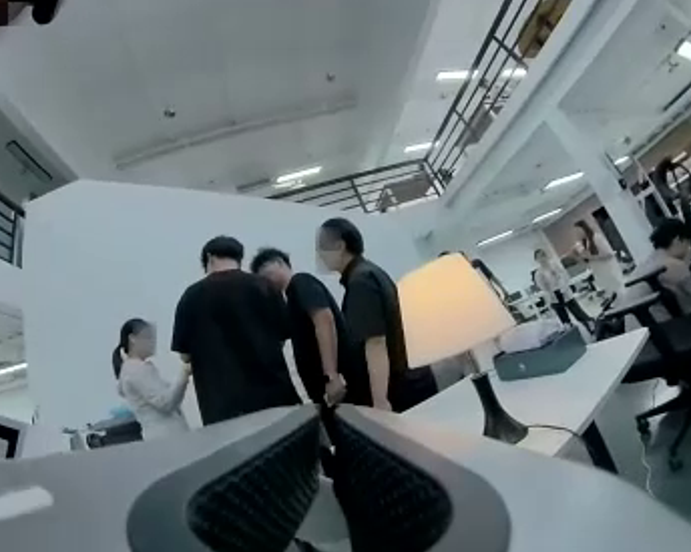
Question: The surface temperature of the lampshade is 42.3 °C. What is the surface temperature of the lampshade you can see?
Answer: The lampshade's surface temperature is 42.3 °C.

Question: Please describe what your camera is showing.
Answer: A tilted view of a bright, open office shows three people in black tops and a person with a ponytail in a light top standing by a white wall, with a lit table lamp on a white desk to the right, more people in the background, and dark textured gripper fingers at the bottom.

Question: depth from camera for the point at (137, 169)
(Unit: meters)
Answer: approximately 5.43 metres

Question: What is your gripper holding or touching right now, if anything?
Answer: Nothing that can be seen

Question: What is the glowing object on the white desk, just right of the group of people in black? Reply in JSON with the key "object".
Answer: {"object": "table lamp"}

Question: By how much does the camera's distance to the point at (400, 137) exceed its distance to the spot @ (452, 310)? (Unit: meters)
Answer: approximately 6.27 metres

